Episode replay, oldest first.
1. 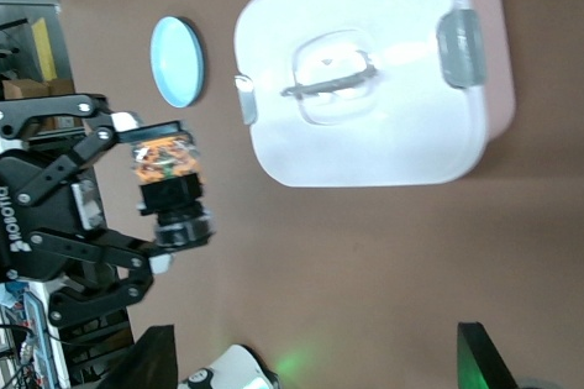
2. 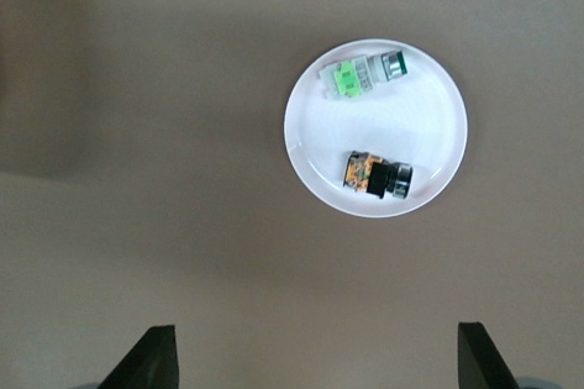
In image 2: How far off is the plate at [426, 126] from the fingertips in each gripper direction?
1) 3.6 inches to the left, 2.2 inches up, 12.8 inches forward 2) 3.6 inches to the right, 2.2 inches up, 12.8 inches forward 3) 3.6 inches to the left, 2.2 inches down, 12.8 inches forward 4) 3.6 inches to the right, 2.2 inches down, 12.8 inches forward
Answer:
2
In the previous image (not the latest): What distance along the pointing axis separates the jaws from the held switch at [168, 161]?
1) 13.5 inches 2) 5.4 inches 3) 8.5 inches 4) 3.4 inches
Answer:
2
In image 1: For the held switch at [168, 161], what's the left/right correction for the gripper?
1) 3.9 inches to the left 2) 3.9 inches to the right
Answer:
1
